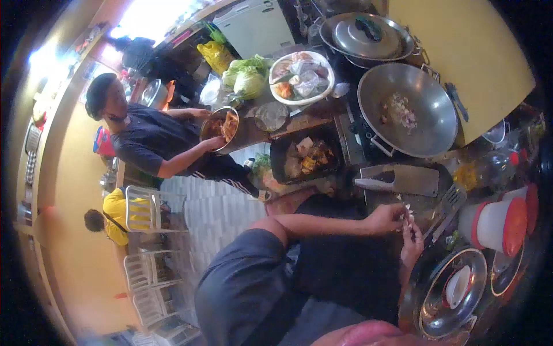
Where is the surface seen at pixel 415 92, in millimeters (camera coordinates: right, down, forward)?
(536, -328, 492)

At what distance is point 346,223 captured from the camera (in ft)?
1.239

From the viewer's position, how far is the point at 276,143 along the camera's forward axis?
1.190 metres

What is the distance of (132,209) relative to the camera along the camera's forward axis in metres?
1.111

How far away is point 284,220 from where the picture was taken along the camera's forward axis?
40.0 centimetres

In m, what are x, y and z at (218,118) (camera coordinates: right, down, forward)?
(-0.352, -0.319, 0.927)

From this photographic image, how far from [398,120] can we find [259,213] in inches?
50.97

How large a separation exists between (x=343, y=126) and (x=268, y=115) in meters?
0.378

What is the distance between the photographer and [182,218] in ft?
6.006

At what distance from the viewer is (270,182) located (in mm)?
1437

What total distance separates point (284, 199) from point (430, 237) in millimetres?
1240

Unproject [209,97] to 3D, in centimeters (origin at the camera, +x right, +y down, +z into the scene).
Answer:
(-40.5, -43.5, 87.8)

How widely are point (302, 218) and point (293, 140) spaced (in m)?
0.832

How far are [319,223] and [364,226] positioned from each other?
0.351ft

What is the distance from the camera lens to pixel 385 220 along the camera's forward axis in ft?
1.168

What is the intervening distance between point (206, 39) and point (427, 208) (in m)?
2.621

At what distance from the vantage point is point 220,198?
66.44 inches

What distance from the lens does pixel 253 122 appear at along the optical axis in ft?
2.903
